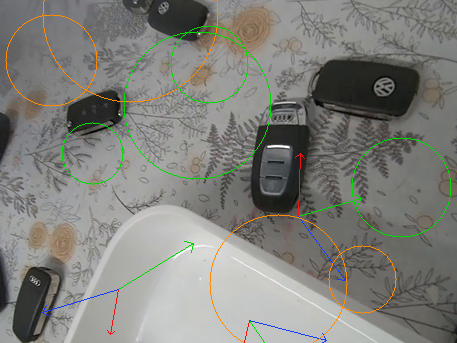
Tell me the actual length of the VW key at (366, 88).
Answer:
66 mm.
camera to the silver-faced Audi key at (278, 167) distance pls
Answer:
238 mm.
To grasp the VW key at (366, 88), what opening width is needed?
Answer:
36 mm.
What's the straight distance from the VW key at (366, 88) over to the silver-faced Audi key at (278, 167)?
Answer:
76 mm.
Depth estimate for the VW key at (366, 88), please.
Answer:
221 mm.
